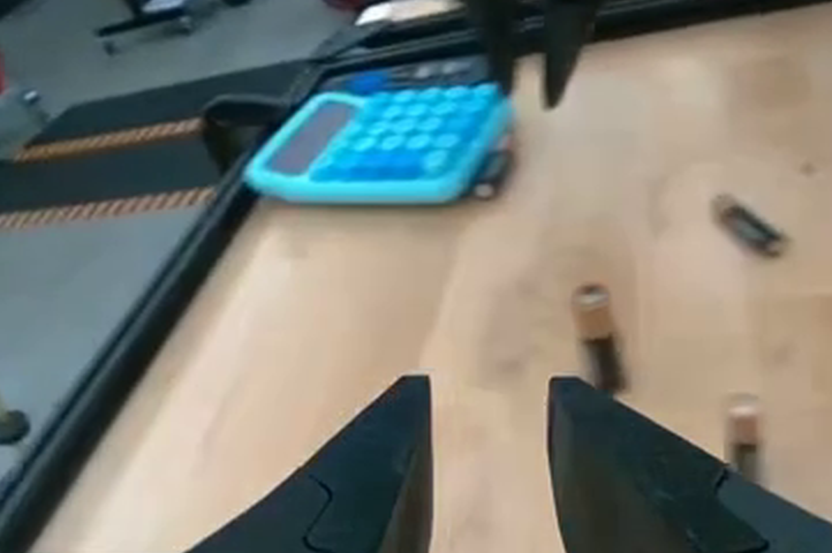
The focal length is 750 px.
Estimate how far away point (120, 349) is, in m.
0.390
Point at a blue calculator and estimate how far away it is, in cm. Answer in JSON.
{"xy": [383, 144], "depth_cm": 46.0}
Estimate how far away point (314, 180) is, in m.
0.463
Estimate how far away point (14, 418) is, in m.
1.246
